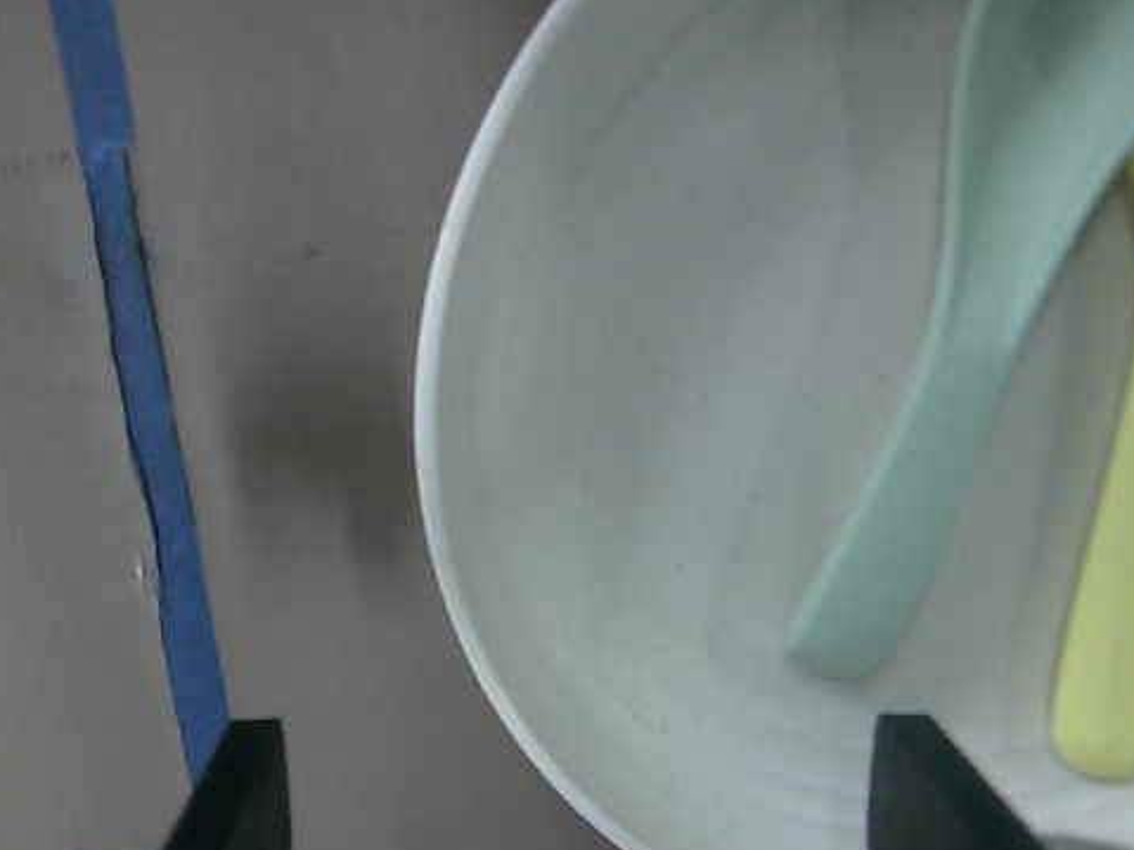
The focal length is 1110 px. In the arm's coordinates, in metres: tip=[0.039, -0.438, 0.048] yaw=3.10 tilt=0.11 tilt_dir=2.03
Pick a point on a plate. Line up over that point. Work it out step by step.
Plate: pixel (683, 280)
Where the gripper would land: (555, 622)
Offset right in the picture ≈ 0.024 m
Offset up in the picture ≈ 0.060 m
Picture right, in the arm's axes = (cos(yaw), sin(yaw)) = (cos(3.10), sin(3.10)) = (-0.999, 0.042)
Picture up, in the arm's axes = (-sin(yaw), cos(yaw)) = (-0.042, -0.999)
Move = offset right × picture right + offset up × picture up = 0.024 × (-0.999, 0.042) + 0.060 × (-0.042, -0.999) = (-0.026, -0.059) m
New position = tip + move = (0.039, -0.438) + (-0.026, -0.059) = (0.013, -0.497) m
Distance to move = √((-0.026)² + (-0.059)²) = 0.064 m
Lined up already (within 0.02 m)? 0.064 ≥ 0.02, so no
